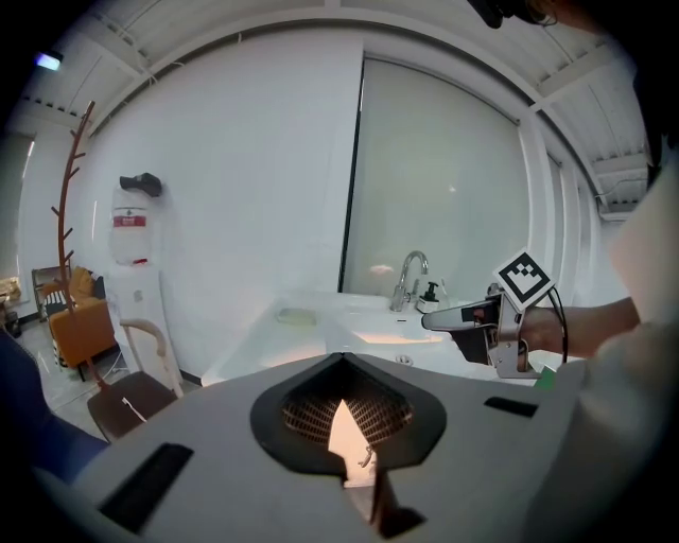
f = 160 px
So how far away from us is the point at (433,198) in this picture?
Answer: ~78.5 cm
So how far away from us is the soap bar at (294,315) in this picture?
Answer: ~52.1 cm
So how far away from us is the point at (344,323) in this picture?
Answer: ~57.7 cm
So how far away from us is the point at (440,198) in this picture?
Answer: ~78.5 cm
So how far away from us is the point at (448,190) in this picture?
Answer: ~77.9 cm
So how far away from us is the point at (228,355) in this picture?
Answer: ~26.3 cm
